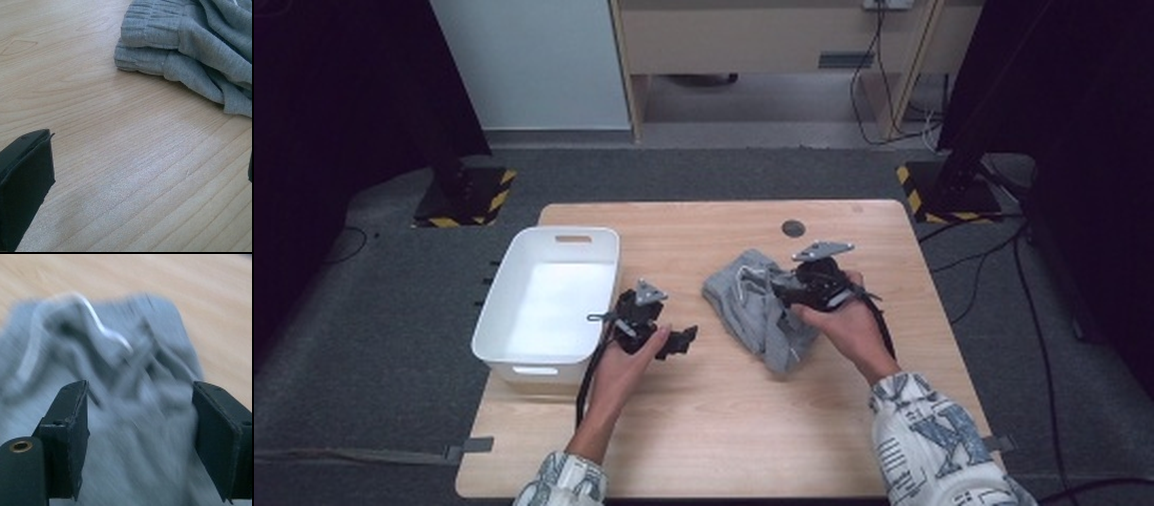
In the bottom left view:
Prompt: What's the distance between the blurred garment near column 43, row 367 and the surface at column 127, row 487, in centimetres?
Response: 10.4 cm.

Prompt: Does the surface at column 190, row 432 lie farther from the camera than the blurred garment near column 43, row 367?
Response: No.

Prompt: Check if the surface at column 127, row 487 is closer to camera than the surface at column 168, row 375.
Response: Yes.

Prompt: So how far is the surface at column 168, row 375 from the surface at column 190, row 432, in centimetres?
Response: 8.7 cm.

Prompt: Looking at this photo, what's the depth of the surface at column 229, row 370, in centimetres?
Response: 22.4 cm.

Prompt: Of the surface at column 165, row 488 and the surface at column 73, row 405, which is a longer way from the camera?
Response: The surface at column 165, row 488.

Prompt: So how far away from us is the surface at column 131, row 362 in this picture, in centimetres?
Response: 18.3 cm.

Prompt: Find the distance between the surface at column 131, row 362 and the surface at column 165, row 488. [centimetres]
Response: 8.6 cm.

